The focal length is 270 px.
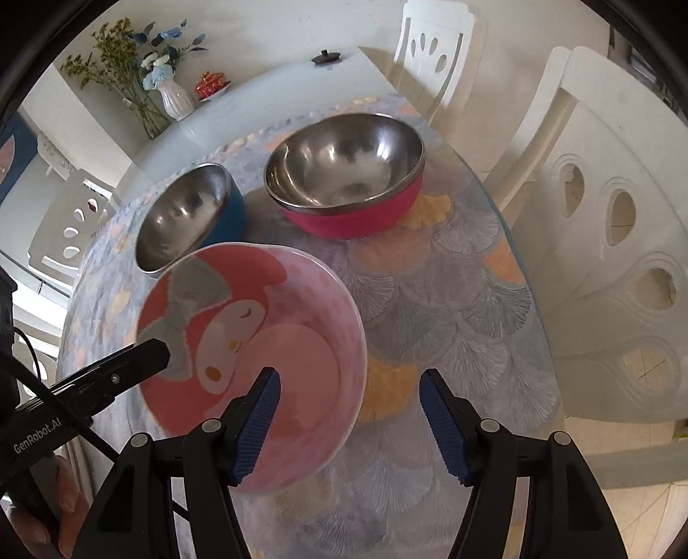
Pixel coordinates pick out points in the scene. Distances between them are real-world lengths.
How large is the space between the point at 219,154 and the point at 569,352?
0.54 m

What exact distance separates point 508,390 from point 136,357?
22.0 cm

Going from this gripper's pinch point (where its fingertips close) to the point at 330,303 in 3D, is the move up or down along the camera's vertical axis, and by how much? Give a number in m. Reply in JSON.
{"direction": "up", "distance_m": 0.037}

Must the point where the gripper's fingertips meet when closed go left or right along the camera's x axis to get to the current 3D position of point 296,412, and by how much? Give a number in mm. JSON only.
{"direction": "left", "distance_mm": 35}

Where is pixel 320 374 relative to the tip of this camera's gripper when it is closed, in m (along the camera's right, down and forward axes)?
(-0.018, 0.010, 0.046)

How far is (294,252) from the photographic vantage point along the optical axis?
140 mm

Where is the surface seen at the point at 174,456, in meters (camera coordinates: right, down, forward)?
(-0.054, 0.047, 0.060)

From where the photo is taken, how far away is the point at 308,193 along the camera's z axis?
20.3cm

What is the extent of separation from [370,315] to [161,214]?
23.4 centimetres

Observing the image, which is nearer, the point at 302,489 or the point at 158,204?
the point at 302,489

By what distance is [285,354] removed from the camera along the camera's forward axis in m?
0.19

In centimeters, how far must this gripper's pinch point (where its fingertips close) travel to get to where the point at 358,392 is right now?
2.1

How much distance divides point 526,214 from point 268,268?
267 millimetres

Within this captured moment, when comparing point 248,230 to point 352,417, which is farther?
point 248,230

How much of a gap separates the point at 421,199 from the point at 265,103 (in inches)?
17.34

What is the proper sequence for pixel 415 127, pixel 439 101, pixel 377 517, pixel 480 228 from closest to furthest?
1. pixel 377 517
2. pixel 480 228
3. pixel 415 127
4. pixel 439 101

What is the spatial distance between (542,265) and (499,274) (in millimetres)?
104

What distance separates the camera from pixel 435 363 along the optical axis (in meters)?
0.16

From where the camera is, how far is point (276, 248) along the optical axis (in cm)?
14.4

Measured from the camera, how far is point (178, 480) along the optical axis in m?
0.16

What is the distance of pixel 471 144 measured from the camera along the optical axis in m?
0.41

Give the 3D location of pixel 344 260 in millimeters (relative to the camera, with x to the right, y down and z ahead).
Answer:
(-2, -35, 205)

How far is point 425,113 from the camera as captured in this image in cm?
40.0

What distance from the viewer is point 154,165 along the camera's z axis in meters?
0.44

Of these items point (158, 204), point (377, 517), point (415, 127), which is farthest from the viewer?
point (415, 127)

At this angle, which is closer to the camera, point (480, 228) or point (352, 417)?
point (352, 417)

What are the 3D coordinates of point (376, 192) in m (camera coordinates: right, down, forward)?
(0.024, -0.089, 0.195)
